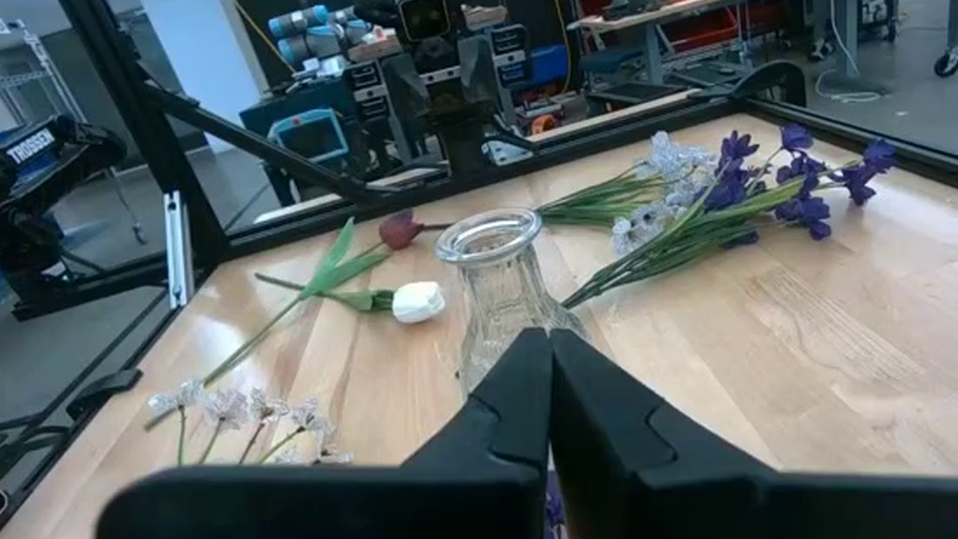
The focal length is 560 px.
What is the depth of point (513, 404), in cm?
7.2
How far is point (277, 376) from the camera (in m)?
0.45
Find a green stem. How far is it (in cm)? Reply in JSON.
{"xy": [299, 430], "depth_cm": 37.1}
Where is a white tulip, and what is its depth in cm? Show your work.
Pixel: (419, 301)
Endpoints: (394, 309), (440, 294)
Size in pixels = sqrt((440 - 394)**2 + (309 - 294)**2) = 48 px
Physical size ~ 3.9 cm
Depth = focal length * physical size / size in pixels = 560 * 3.9 / 48 = 45.5 cm
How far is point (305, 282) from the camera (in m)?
0.60
